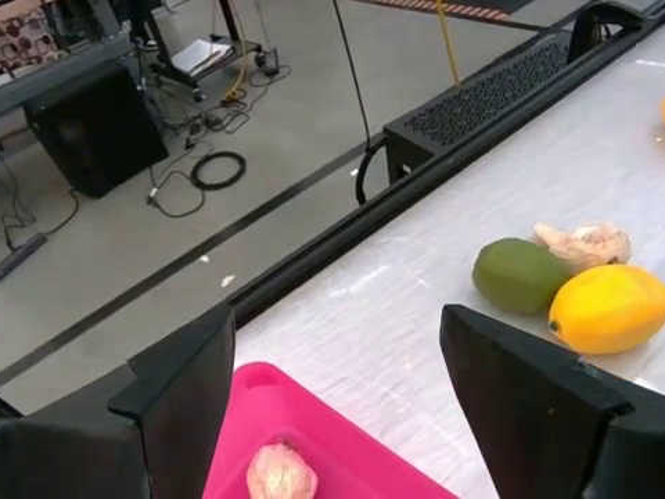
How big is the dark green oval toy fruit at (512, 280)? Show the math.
Physical span ≈ 4.9 cm
Opposite edges: (495, 305), (538, 245)
Span in the image = √((538 − 495)² + (305 − 245)²) = 74 px
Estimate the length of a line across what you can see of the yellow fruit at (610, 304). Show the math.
Physical span ≈ 5.3 cm
Opposite edges: (610, 265), (610, 352)
Span in the image = 352 − 265 = 87 px
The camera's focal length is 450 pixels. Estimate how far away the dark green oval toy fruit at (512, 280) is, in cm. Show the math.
Distance from the camera = focal length × physical span ÷ span in the image = 450 × 4.9 ÷ 74 = 29.8 cm
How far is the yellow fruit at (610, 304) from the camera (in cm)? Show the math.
Distance from the camera = focal length × physical span ÷ span in the image = 450 × 5.3 ÷ 87 = 27.4 cm
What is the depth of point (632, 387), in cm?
6.5
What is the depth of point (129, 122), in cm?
213.2
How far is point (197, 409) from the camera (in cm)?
7.9
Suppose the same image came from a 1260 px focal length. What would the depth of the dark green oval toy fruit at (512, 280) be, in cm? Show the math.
Distance from the camera = focal length × physical span ÷ span in the image = 1260 × 4.9 ÷ 74 = 83.4 cm
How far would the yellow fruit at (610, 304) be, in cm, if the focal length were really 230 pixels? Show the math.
Distance from the camera = focal length × physical span ÷ span in the image = 230 × 5.3 ÷ 87 = 14.0 cm
